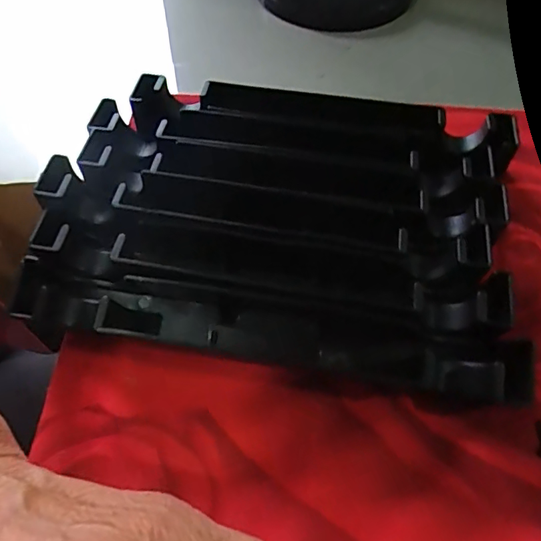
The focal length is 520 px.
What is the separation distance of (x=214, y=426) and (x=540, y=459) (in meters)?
0.126

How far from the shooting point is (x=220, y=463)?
0.640ft

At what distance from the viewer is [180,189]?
0.234 m

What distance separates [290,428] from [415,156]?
0.142m

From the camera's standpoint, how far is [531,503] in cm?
19.0

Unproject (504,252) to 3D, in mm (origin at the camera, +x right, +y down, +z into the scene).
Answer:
(116, -9, 258)

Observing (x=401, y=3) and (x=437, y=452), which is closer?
(x=437, y=452)

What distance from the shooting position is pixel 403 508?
18.9 centimetres

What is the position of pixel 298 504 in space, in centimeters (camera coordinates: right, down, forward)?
(1.0, 8.4, 18.7)

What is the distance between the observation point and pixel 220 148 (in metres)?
0.252

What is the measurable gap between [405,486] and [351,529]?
26 millimetres

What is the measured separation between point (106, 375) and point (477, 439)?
151 millimetres

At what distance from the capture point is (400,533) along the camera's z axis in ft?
0.603

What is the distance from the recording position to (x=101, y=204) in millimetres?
237

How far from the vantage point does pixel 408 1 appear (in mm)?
1630

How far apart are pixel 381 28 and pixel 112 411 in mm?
1627

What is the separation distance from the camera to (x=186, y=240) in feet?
0.723

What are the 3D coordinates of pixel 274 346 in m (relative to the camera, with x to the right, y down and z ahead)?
(0.002, 0.032, 0.220)

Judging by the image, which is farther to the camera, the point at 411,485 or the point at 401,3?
the point at 401,3

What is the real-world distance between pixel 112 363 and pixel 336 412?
94 mm

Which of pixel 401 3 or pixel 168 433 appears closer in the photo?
pixel 168 433
